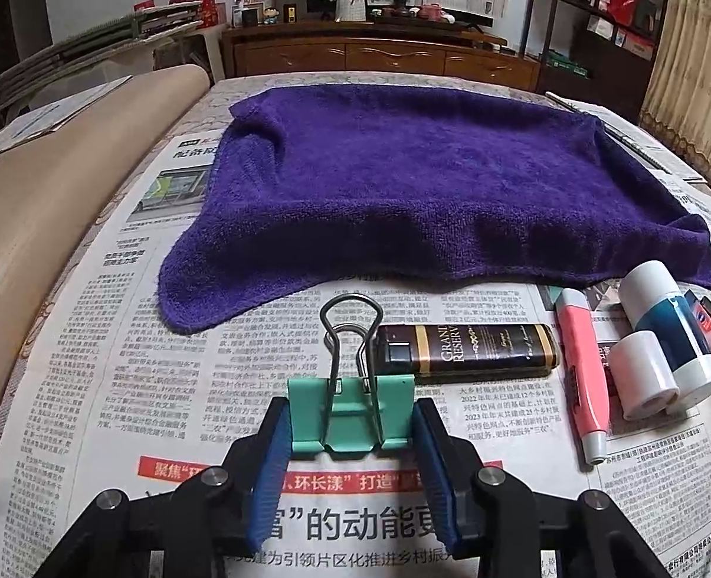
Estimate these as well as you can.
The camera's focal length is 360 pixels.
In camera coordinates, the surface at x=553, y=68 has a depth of 176.0 cm.
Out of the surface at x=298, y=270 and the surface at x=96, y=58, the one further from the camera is the surface at x=96, y=58.
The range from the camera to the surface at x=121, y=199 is 23.3 cm.
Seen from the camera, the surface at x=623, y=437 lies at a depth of 11.7 cm.
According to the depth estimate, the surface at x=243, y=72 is 171.4 cm from the camera.
